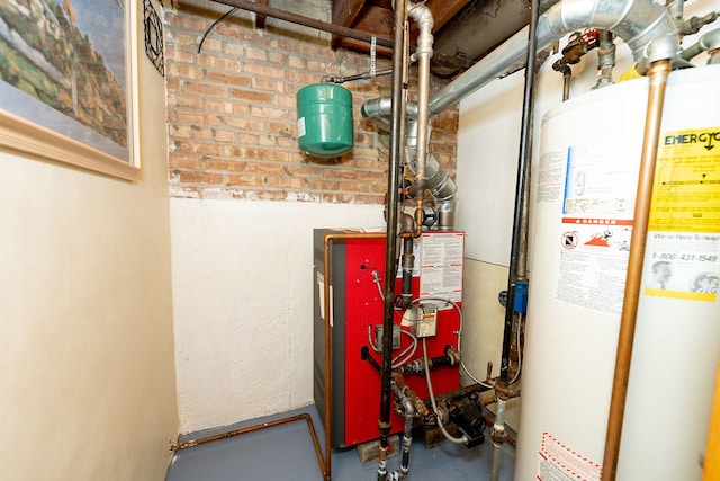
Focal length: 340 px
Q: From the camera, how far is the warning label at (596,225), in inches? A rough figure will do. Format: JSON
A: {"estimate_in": 33}
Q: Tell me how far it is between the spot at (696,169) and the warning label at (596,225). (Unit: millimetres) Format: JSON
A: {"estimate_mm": 218}
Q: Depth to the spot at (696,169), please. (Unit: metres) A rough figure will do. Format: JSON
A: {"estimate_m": 0.75}
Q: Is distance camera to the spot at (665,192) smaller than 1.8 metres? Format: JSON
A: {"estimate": true}
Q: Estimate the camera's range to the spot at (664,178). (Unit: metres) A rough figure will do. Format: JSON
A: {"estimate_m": 0.77}
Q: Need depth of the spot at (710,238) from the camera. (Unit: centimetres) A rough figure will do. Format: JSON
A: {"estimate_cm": 75}
